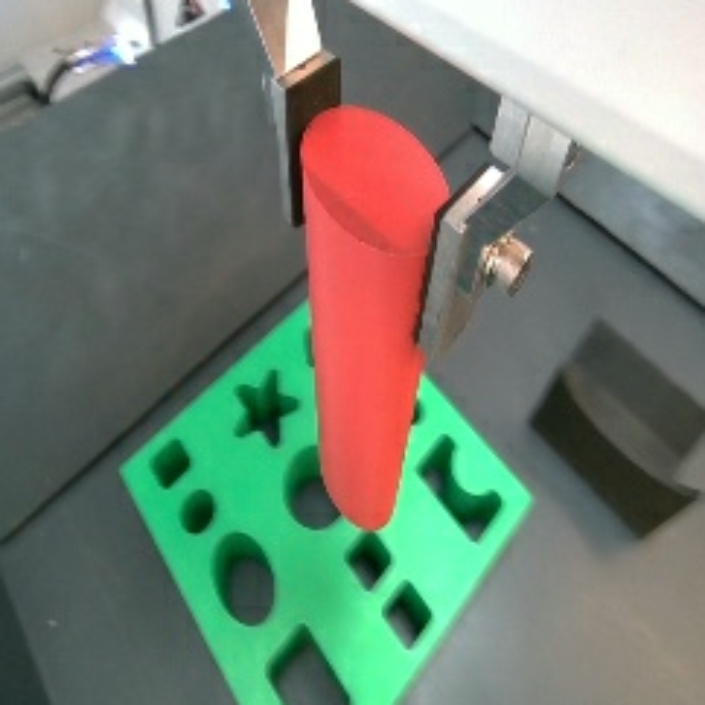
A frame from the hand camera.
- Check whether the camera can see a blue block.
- No
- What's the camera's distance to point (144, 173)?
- 40.0 cm
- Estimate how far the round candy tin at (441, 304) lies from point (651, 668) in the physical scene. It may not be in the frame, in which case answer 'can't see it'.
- can't see it
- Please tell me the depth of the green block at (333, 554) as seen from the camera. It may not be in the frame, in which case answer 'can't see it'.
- 33.1 cm
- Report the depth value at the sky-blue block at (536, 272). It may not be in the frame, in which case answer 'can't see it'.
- can't see it
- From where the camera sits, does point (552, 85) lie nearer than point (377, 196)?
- Yes
